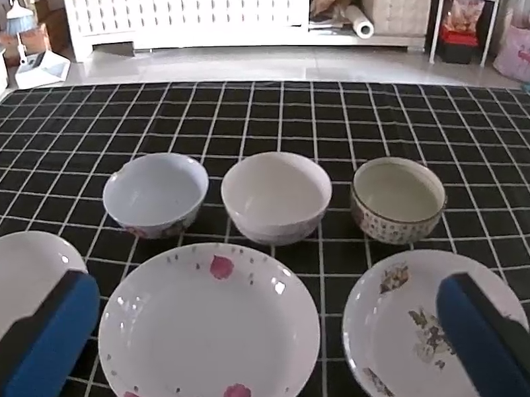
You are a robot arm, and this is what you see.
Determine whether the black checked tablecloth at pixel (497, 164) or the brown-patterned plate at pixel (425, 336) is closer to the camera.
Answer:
brown-patterned plate
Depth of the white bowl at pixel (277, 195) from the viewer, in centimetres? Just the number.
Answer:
45.4
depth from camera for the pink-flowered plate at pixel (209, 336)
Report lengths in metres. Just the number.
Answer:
0.336
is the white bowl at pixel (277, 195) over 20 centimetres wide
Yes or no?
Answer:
no
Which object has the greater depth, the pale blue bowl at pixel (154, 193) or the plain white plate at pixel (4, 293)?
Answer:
pale blue bowl
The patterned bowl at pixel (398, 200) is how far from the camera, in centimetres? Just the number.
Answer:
41.3
